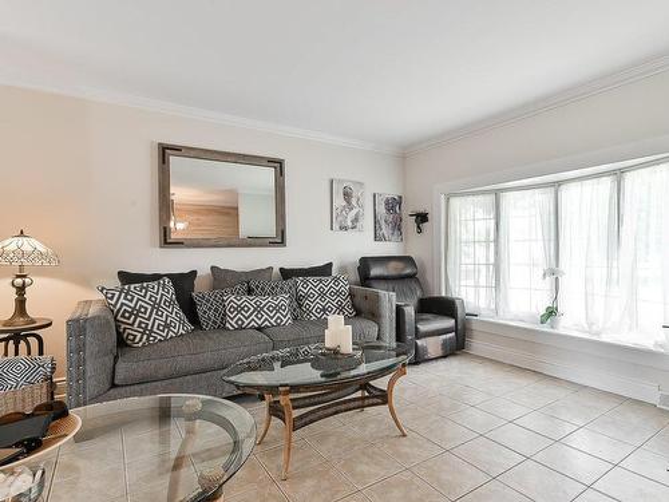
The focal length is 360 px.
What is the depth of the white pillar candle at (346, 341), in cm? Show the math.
Edge pixels: (346, 324), (346, 353)
Physical size ≈ 18.1 cm
Size in pixels = 353 - 324 = 29 px
Distance from the camera = focal length * physical size / size in pixels = 360 * 18.1 / 29 = 224.7 cm
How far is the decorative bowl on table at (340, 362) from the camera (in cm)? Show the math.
Edge pixels: (310, 363), (363, 362)
Physical size ≈ 32.0 cm
Size in pixels = sqrt((363 - 310)^2 + (363 - 362)^2) = 53 px
Distance from the camera = focal length * physical size / size in pixels = 360 * 32.0 / 53 = 217.4 cm
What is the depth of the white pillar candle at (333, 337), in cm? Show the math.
Edge pixels: (332, 329), (332, 348)
Physical size ≈ 12.2 cm
Size in pixels = 348 - 329 = 19 px
Distance from the camera = focal length * physical size / size in pixels = 360 * 12.2 / 19 = 231.2 cm
